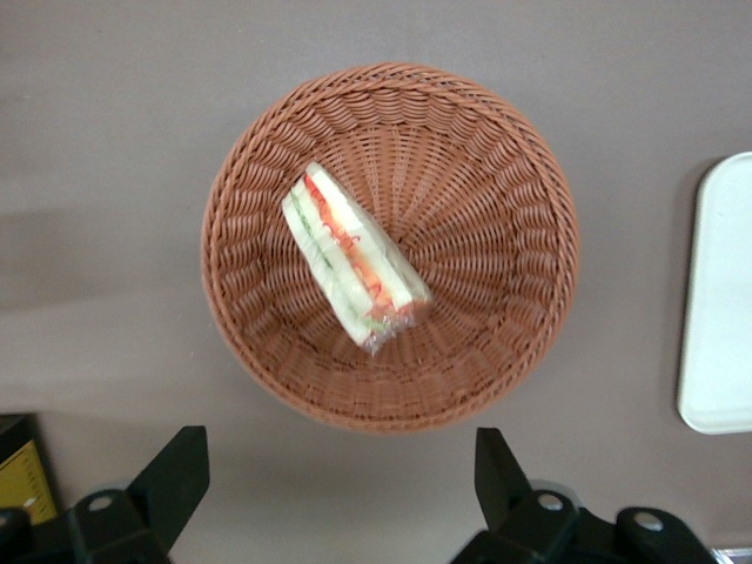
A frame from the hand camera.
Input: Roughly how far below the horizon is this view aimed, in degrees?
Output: Approximately 75 deg.
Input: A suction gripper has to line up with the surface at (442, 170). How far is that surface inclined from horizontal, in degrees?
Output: Approximately 2 deg.
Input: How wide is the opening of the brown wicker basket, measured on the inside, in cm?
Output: Approximately 27 cm.
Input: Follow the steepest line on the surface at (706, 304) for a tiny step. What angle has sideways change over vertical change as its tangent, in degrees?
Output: Approximately 89 deg.
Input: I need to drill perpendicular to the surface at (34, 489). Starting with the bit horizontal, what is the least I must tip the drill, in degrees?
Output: Approximately 1 deg.
